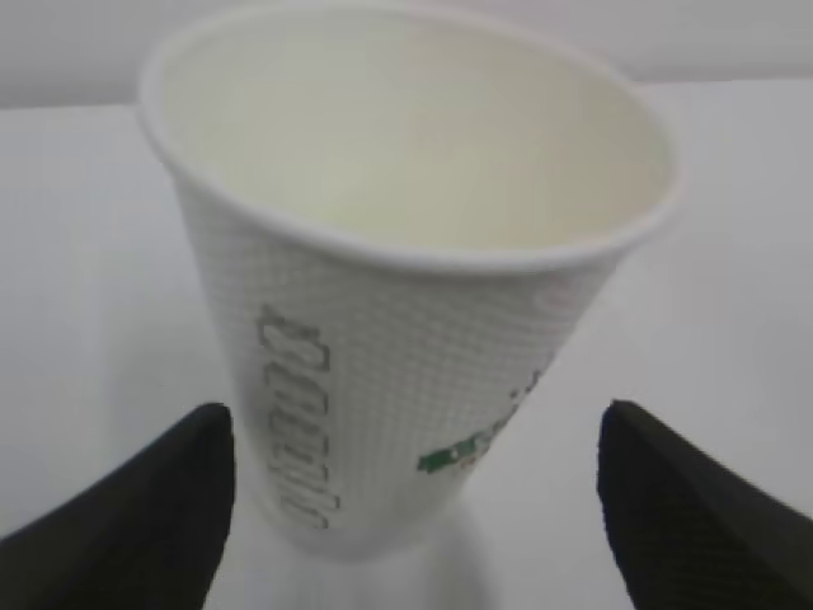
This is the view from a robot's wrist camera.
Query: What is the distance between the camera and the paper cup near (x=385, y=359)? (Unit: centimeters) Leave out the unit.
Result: 9.2
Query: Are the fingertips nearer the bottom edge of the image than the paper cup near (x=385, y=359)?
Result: yes
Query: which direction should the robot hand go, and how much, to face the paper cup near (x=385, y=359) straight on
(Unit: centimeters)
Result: left: 0.6, up: 3.3
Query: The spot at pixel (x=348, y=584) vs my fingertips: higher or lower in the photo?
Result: lower
